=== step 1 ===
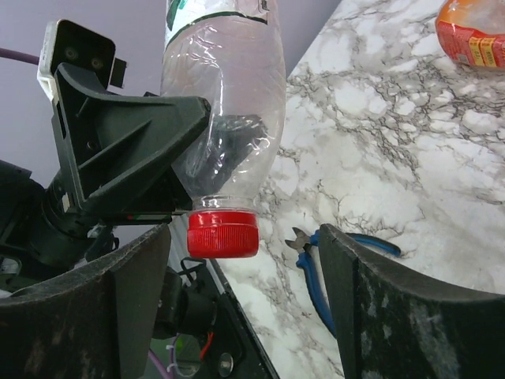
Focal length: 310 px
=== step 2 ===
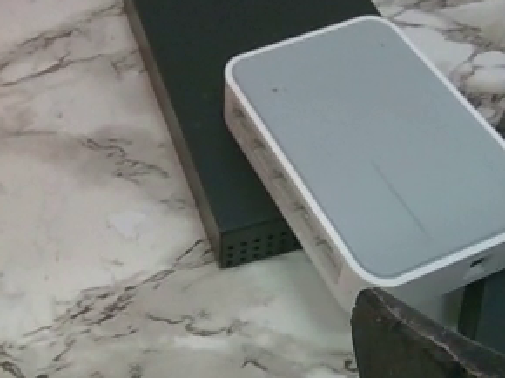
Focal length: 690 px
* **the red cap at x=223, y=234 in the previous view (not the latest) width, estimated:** 0.020 meters
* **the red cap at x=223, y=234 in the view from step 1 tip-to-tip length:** 0.032 meters
